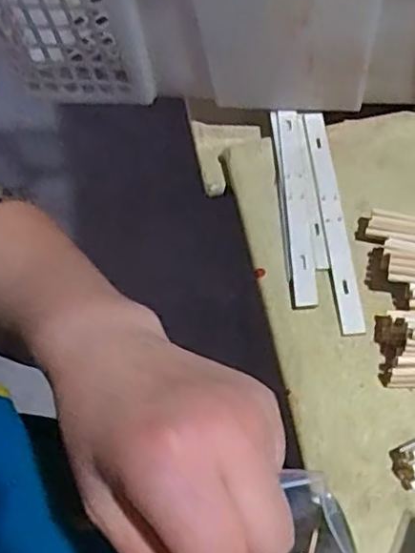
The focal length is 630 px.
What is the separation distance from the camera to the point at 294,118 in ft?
1.633

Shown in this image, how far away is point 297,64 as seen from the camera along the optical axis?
44.1 centimetres

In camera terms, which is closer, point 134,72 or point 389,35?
point 389,35

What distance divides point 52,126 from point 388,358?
332 mm

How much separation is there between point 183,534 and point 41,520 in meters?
0.150

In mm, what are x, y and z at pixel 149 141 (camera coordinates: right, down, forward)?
(-44, -109, 530)

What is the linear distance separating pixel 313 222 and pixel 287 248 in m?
0.028

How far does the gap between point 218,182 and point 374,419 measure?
227 millimetres

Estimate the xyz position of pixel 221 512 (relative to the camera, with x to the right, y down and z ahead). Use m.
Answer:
(0.006, 0.084, 0.223)

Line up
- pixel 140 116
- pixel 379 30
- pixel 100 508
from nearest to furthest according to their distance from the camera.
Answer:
pixel 100 508
pixel 379 30
pixel 140 116

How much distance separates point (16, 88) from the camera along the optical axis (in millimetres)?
519

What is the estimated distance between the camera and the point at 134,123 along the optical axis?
0.530m

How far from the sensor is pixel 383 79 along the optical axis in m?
0.471

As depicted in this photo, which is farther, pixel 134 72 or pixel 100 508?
pixel 134 72

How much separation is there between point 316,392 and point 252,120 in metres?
0.245

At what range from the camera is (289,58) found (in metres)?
0.439

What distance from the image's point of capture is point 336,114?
19.62 inches

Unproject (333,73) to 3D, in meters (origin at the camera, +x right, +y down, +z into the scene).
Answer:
(0.093, -0.147, 0.458)

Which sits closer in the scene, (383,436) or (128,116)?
(383,436)

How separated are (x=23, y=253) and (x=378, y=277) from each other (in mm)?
220

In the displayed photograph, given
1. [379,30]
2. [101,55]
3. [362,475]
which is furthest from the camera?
[101,55]

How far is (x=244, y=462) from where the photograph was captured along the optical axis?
0.231m

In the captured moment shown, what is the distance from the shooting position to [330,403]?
371 millimetres
